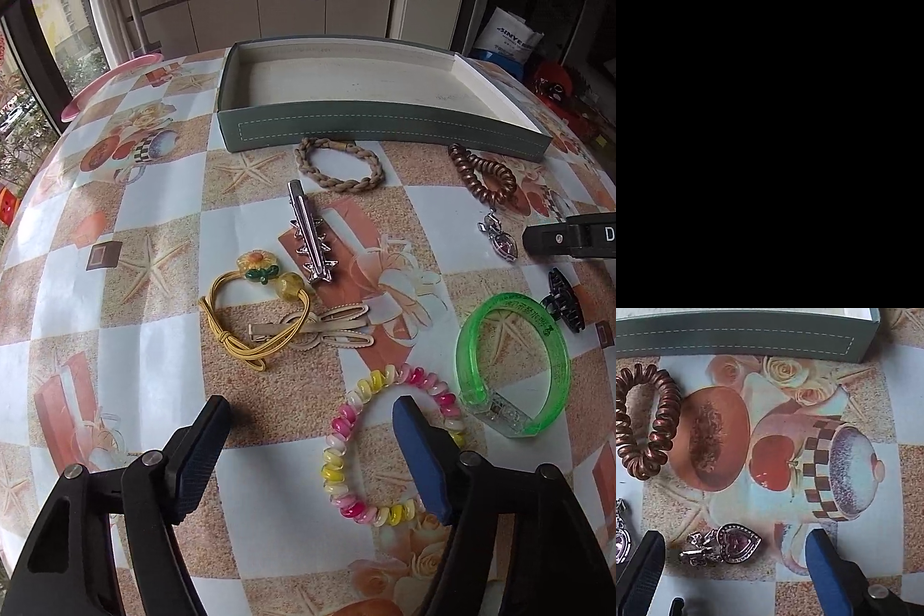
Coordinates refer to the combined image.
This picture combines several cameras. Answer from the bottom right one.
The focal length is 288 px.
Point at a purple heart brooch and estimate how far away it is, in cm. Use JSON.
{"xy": [728, 545], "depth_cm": 12.1}
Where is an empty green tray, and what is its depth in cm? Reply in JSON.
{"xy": [667, 341], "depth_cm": 13.7}
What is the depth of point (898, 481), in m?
0.127
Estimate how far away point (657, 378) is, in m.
0.138
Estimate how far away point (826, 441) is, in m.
0.134
